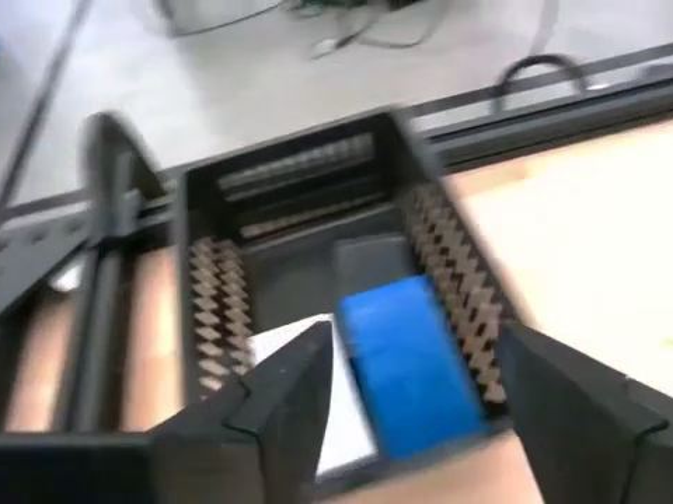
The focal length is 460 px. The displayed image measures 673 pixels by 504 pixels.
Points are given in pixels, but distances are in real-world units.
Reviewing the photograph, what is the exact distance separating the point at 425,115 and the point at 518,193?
147.8 cm

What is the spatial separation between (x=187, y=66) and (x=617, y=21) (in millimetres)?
1854

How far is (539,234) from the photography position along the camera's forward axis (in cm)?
22.2

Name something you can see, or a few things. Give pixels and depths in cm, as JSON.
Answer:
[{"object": "black tray", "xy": [297, 154], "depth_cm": 22.8}, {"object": "blue block", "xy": [403, 364], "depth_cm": 15.6}]

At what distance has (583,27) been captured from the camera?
1784 millimetres

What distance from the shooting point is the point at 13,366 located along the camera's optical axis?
0.226 metres

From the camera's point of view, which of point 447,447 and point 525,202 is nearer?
point 447,447

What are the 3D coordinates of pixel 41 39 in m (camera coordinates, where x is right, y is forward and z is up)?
(-1.544, 2.502, 1.116)

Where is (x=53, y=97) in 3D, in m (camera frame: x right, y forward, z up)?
(-1.259, 2.124, 0.693)

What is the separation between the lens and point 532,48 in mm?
1762

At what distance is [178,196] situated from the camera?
0.687 ft

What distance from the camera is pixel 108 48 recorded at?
2326mm

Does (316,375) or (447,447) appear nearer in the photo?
(316,375)

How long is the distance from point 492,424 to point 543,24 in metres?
2.151

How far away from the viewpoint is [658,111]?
0.252m

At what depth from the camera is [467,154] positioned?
25.3 centimetres

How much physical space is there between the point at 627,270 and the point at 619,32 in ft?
6.638

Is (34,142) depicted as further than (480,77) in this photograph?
Yes
